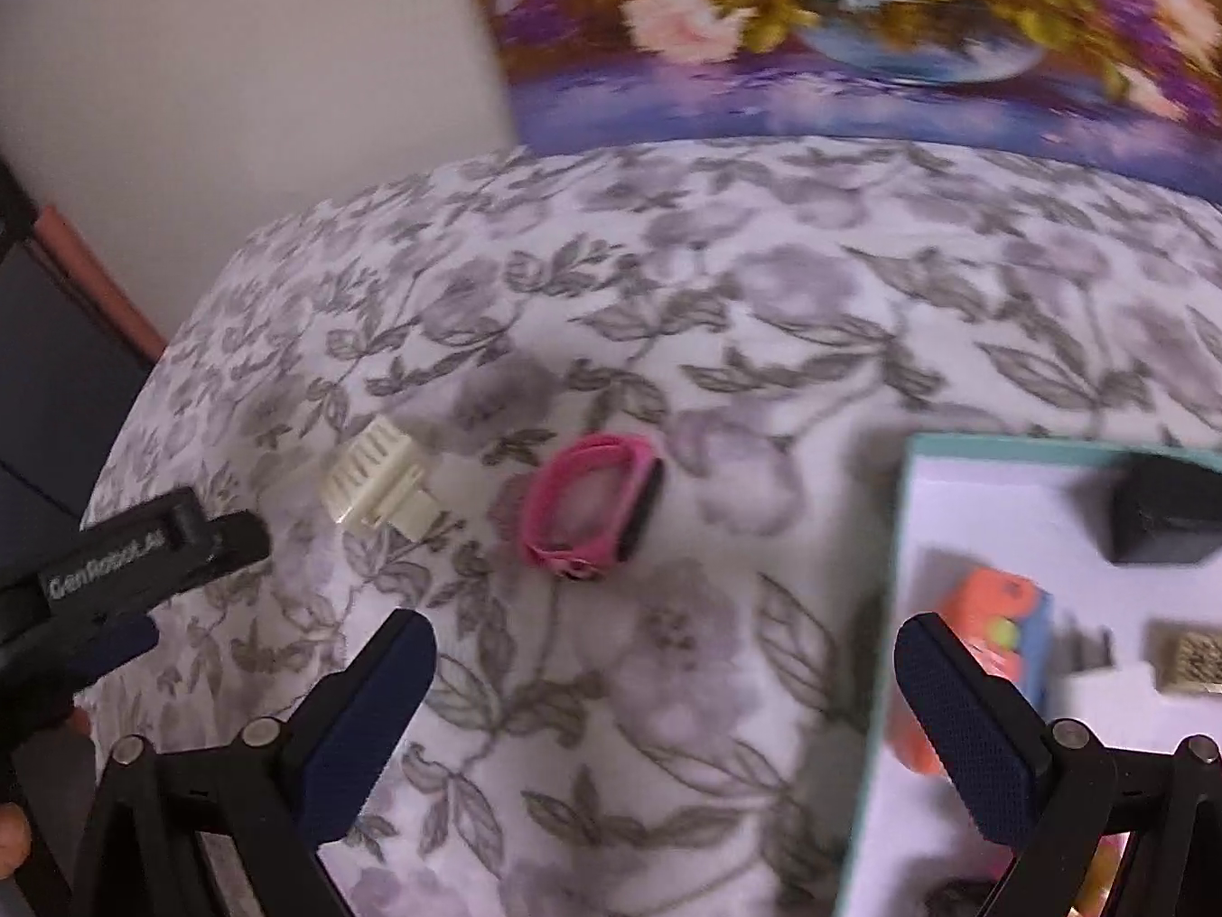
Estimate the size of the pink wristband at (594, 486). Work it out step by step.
Real span ≈ 6.2 cm
Edges: (559, 575), (616, 434)
Span in the image = √((616 − 559)² + (575 − 434)²) = 152 px
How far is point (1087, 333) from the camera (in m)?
0.212
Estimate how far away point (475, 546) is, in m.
0.237
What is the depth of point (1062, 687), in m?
0.128
